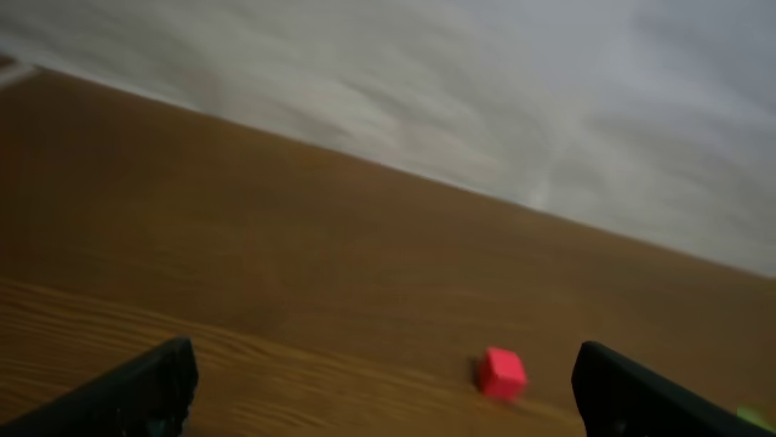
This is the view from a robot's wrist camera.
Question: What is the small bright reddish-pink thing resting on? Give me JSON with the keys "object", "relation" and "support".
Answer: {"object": "pink cube", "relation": "on", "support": "brown wooden surface"}

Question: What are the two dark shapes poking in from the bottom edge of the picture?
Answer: Gripper fingers

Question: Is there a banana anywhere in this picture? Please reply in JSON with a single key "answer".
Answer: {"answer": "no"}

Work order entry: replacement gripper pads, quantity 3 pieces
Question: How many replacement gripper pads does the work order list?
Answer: 3 pieces

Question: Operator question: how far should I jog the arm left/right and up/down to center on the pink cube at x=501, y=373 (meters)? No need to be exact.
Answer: The move is 0.09 m right and 0.17 m down.

